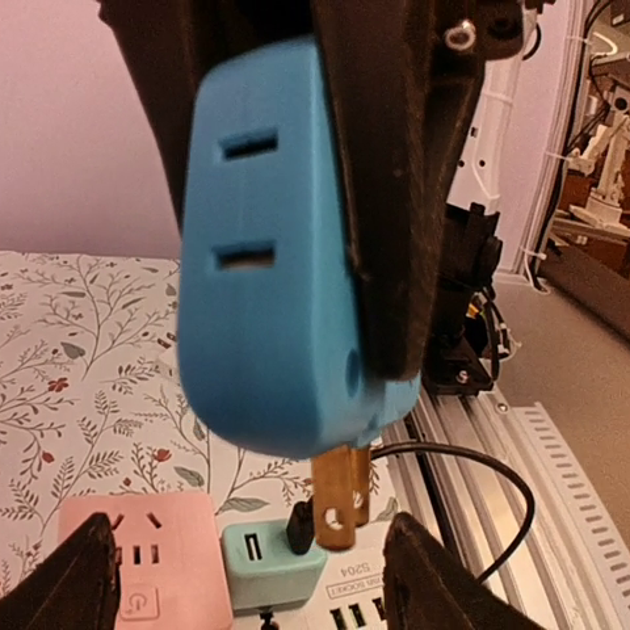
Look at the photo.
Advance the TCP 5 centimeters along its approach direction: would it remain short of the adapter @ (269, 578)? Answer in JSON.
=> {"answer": false}
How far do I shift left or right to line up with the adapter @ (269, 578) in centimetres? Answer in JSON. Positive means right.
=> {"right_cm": 0.7}
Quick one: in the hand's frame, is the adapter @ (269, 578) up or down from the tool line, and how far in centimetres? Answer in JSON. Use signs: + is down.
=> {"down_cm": 6.9}
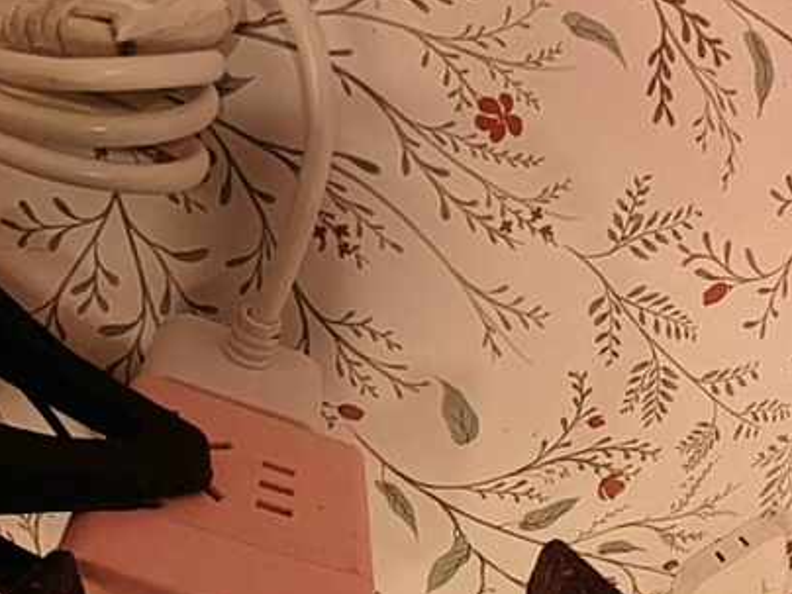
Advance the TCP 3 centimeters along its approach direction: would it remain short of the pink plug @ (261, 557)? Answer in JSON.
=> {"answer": false}
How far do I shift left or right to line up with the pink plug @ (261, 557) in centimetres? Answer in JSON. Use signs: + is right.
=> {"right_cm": -0.8}
